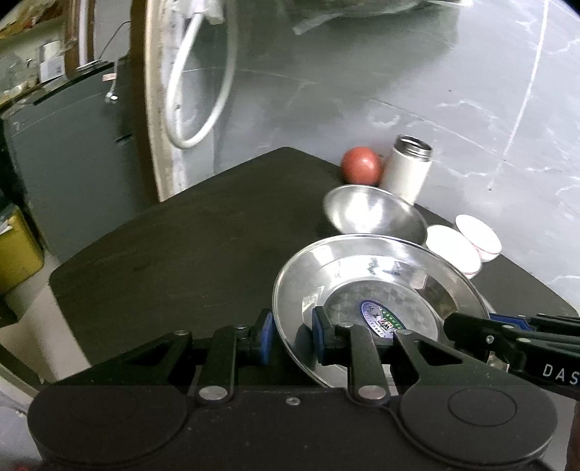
[request] What distance is point (x=158, y=139) from the camera at in millimeters? Answer in a sentence.
[reply] I'd say 556 mm.
[request] Depth to point (x=469, y=85), please. (in millimeters) Tell me briefly.
[reply] About 281 mm from the camera.
[request] Of point (x=102, y=110) and point (x=93, y=307), which has the smaller depth? Answer in a sentence.
[reply] That's point (x=93, y=307).
[request] Say the depth of point (x=456, y=99). (in millimeters) Tell me briefly.
[reply] Roughly 307 mm from the viewpoint.
[request] What's the distance from my viewpoint to point (x=513, y=327) in millimeters? Tell me briefly.
[reply] Roughly 114 mm from the viewpoint.
[request] Distance of point (x=509, y=352) from the lens in millimeters? Answer in a sentence.
[reply] The camera is 102 mm from point (x=509, y=352).
[request] Can you measure point (x=469, y=85) to point (x=456, y=99) in millimeters? Tell me briefly.
[reply] approx 33 mm
